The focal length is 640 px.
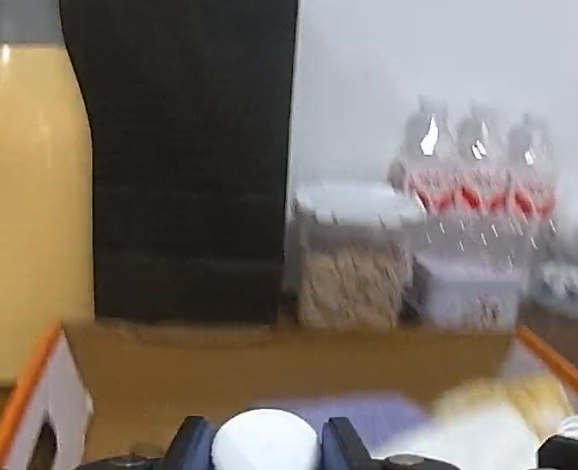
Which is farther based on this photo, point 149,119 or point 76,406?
point 149,119

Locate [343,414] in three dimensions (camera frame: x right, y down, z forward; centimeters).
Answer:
(2.9, 9.4, 32.6)

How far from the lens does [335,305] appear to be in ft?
1.95

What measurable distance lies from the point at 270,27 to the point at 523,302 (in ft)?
1.43

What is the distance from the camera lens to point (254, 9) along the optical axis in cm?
53.7

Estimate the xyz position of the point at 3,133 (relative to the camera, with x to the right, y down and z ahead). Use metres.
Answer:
(-0.195, -0.072, 0.406)

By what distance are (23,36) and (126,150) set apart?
0.17 metres

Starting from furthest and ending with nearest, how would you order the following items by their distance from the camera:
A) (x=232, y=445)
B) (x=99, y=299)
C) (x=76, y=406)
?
(x=99, y=299) → (x=76, y=406) → (x=232, y=445)

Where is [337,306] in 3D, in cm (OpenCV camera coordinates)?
(4.6, 6.6, 59.5)

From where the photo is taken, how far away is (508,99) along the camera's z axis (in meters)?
0.70

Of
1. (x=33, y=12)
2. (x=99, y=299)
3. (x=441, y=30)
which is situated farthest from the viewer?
(x=441, y=30)

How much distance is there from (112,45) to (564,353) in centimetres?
51.8

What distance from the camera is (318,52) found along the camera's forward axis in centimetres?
66.4

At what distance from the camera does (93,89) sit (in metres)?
0.55

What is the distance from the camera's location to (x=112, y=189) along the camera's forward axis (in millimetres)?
568

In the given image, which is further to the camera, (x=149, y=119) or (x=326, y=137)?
(x=326, y=137)

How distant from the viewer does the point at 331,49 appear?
0.67m

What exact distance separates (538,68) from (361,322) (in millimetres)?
371

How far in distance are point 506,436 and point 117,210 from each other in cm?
40.9

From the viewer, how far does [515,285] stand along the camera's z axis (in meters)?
0.62

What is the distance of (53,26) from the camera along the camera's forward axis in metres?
0.44

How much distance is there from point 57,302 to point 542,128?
0.55 m

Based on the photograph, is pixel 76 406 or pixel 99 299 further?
pixel 99 299
